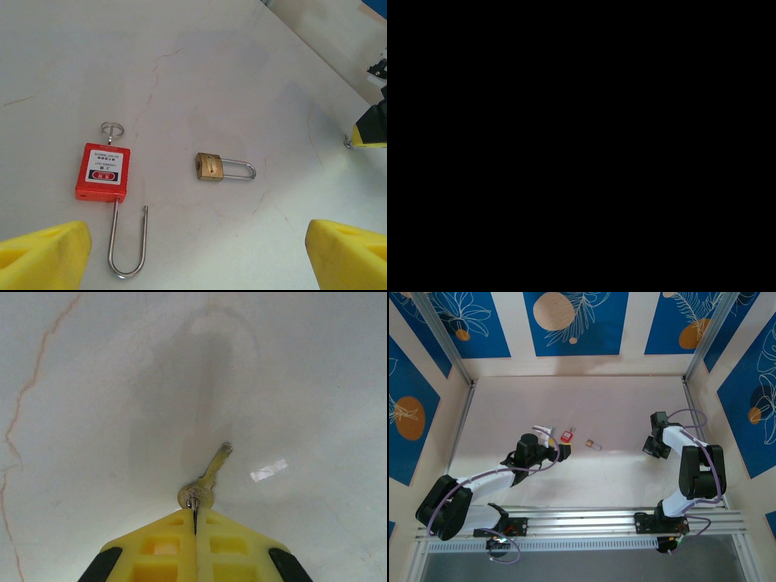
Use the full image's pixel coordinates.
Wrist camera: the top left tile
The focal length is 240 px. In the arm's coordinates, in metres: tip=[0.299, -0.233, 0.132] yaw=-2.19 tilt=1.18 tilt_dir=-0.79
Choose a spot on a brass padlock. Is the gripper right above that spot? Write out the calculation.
Brass padlock: at (211, 167)
Where the gripper would land: (139, 284)
Offset right in the image ≈ 0.058 m
Offset up in the image ≈ 0.109 m
Image right, in the arm's axes = (cos(yaw), sin(yaw)) = (cos(-2.19), sin(-2.19)) = (-0.580, -0.814)
Image up, in the arm's axes = (-sin(yaw), cos(yaw)) = (0.814, -0.580)
Move = offset right × image right + offset up × image up = 0.058 × (-0.580, -0.814) + 0.109 × (0.814, -0.580) = (0.055, -0.110) m
Goal = tip + move = (0.299, -0.233) + (0.055, -0.110) = (0.354, -0.343) m
Distance to move = √(0.055² + (-0.110)²) = 0.123 m
Lined up (within 0.02 m)? 0.123 ≥ 0.02, so no
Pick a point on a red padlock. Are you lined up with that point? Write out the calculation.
Red padlock: at (101, 172)
Where the gripper would land: (139, 284)
Offset right in the image ≈ -0.046 m
Offset up in the image ≈ 0.074 m
Image right, in the arm's axes = (cos(yaw), sin(yaw)) = (cos(-2.19), sin(-2.19)) = (-0.580, -0.814)
Image up, in the arm's axes = (-sin(yaw), cos(yaw)) = (0.814, -0.580)
Move = offset right × image right + offset up × image up = -0.046 × (-0.580, -0.814) + 0.074 × (0.814, -0.580) = (0.087, -0.005) m
Goal = tip + move = (0.299, -0.233) + (0.087, -0.005) = (0.386, -0.238) m
Distance to move = √(0.087² + (-0.005)²) = 0.087 m
Lined up (within 0.02 m)? 0.087 ≥ 0.02, so no
